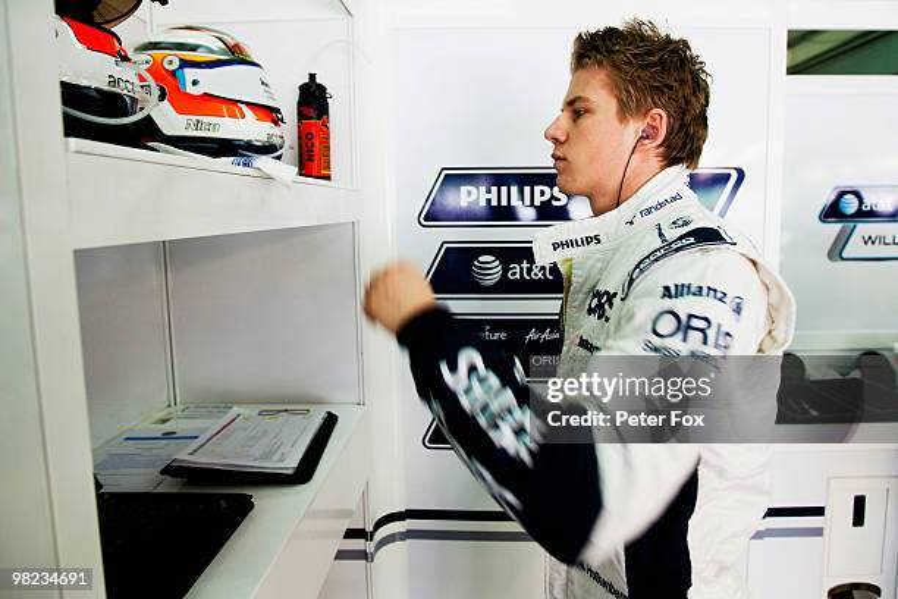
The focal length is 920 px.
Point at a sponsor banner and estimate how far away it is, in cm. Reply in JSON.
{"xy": [539, 197], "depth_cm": 188.7}
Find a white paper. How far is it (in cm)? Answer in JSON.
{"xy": [254, 441], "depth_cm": 151.7}
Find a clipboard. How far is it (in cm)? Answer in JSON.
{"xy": [260, 476], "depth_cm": 136.5}
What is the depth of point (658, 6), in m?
1.836
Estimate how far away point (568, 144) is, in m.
1.535
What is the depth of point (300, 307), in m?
1.822
